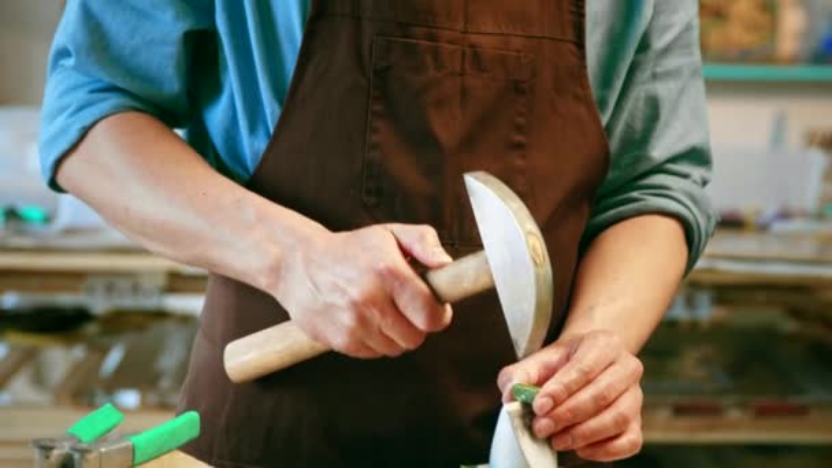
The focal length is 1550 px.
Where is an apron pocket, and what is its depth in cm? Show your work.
Location: (441, 130)
Edge pixels: (411, 221), (468, 48)
Apparent span = sqrt((468 - 411)**2 + (221 - 48)**2) = 182 px
Physical span ~ 17.0 cm
Depth = focal length * physical span / apparent span = 1550 * 17.0 / 182 = 144.8 cm
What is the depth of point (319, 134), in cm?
144.3
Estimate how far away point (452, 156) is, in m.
1.452
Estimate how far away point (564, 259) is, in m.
1.513
